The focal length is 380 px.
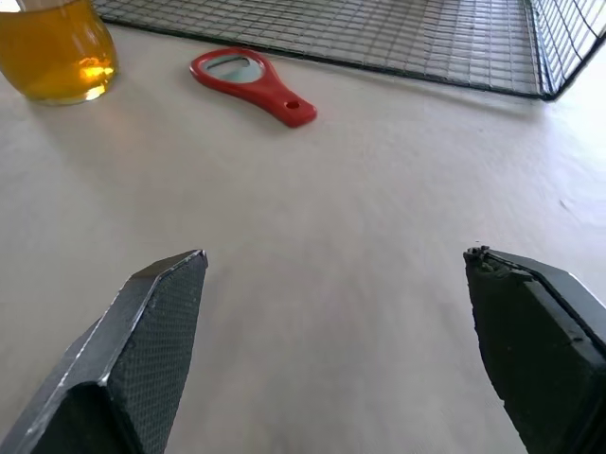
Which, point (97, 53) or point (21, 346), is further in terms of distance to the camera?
point (97, 53)

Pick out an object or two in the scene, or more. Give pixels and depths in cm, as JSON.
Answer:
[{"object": "opener", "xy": [251, 83], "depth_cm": 20.7}]

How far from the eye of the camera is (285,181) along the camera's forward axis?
16.0cm

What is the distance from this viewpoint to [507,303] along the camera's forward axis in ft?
0.259

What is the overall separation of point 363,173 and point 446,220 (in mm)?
41

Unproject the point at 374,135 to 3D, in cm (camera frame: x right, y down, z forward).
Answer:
(3.8, -4.4, 18.5)

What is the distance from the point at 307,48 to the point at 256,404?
0.214m

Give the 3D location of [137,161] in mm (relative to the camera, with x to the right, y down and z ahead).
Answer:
(-71, -28, 165)

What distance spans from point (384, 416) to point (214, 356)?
1.98 inches

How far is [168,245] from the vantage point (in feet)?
0.441

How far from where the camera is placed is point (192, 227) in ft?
0.463

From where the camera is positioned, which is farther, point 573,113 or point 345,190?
point 573,113

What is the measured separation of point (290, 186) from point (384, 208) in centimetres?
4.0

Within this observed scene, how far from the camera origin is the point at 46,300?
119mm

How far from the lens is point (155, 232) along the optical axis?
0.454 feet

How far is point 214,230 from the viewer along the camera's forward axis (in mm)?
141

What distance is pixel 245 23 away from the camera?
0.260m

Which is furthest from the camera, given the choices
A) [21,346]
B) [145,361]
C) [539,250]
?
[539,250]
